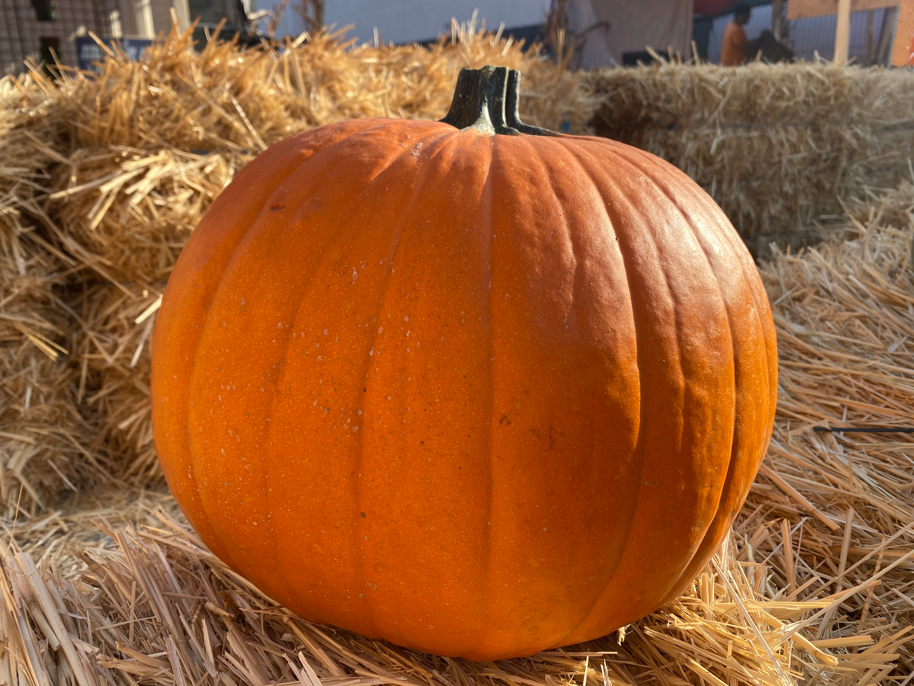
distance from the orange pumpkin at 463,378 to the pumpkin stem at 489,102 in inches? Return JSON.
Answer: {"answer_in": 7.1}
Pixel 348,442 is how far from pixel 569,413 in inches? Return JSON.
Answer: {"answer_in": 3.9}
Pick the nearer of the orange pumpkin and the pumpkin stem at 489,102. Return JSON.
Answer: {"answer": "orange pumpkin"}
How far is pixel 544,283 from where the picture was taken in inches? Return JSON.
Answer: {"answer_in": 18.7}
